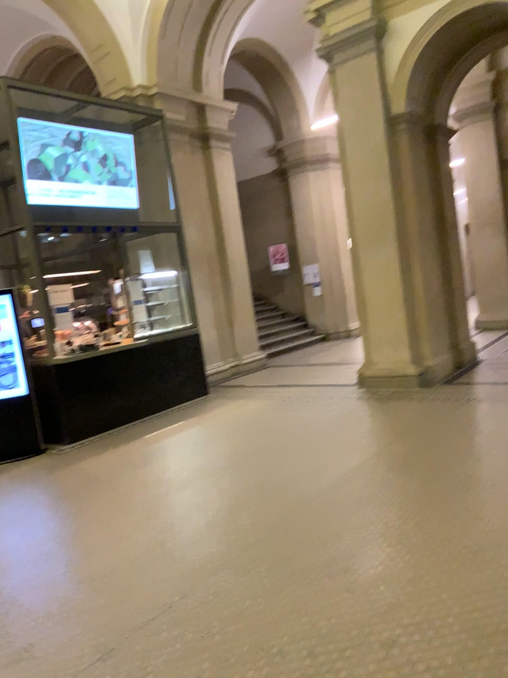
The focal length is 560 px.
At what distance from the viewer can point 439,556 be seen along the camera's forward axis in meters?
2.79

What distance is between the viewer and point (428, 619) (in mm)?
2293

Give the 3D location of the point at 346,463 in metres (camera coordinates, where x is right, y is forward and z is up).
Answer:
(0.73, 4.36, -1.02)

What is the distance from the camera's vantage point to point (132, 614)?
264 cm

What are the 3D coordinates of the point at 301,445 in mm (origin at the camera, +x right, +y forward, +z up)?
(430, 4949, -997)

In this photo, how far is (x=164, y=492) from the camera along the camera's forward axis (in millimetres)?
4211

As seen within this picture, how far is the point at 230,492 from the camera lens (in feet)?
13.2

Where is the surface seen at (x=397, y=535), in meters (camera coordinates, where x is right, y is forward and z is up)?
(0.79, 3.07, -1.11)

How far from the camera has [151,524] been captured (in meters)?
3.67

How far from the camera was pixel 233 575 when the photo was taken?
2896mm

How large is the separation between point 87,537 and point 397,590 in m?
2.03

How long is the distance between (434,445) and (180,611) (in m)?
2.59

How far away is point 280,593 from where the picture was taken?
265 cm

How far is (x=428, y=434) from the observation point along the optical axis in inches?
186

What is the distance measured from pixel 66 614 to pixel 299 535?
1294 mm
